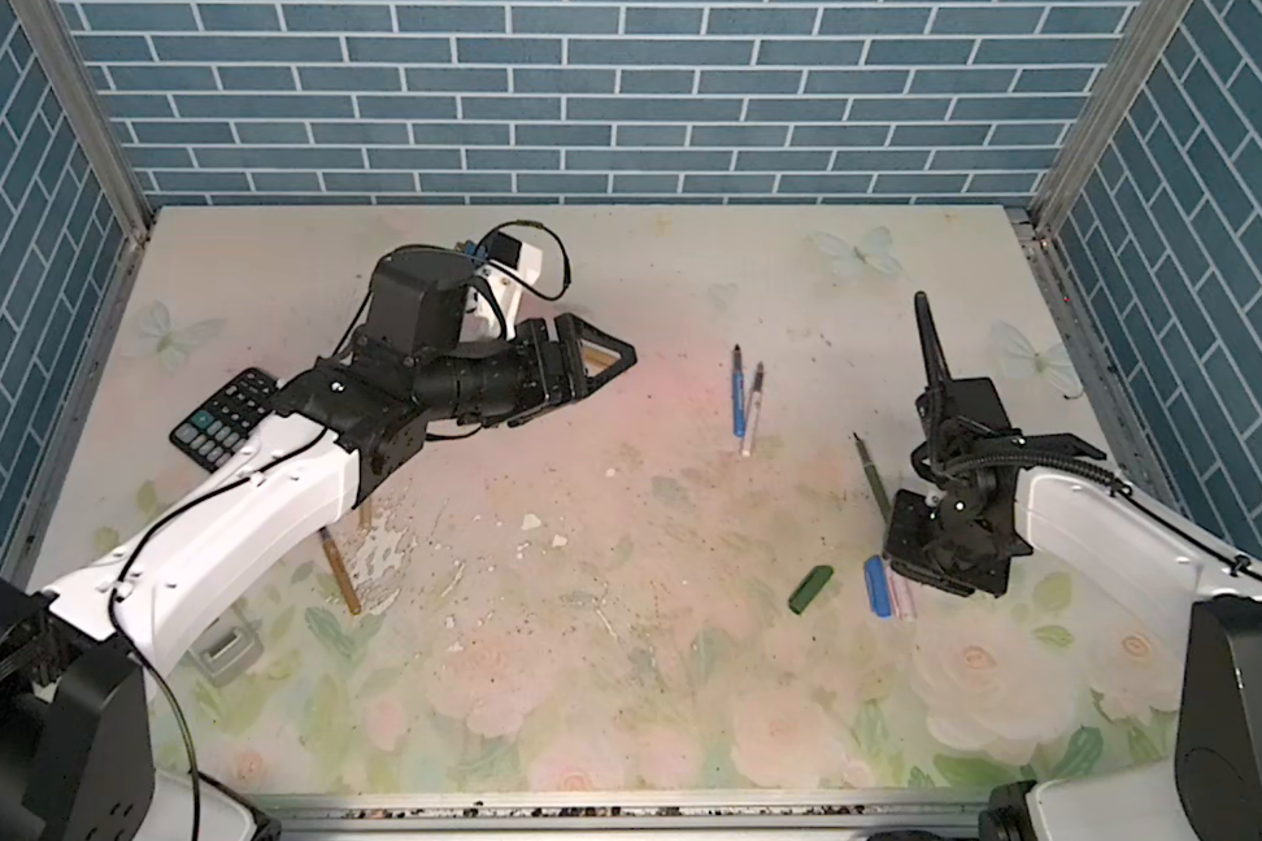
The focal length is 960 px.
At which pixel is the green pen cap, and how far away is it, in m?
(809, 588), 0.913 m
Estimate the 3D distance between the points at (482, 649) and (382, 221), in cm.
57.1
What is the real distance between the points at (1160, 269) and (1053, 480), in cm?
57.5
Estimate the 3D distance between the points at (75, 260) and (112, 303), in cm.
9.0
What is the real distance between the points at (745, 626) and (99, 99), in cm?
92.2
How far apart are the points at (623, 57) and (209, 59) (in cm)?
47.3
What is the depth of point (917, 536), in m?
0.82
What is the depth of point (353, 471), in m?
0.58
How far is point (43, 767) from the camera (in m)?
0.42
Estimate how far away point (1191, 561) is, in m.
0.51
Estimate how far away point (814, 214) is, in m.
1.27
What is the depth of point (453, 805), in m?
0.82
